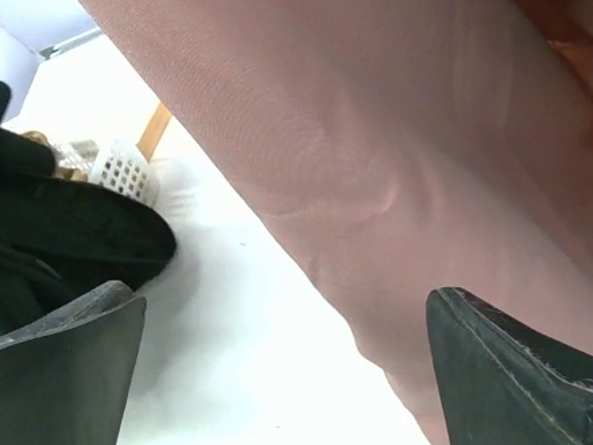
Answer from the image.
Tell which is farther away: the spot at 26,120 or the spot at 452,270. spot at 26,120
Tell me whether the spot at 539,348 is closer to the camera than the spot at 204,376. Yes
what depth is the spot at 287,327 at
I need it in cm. 46.3
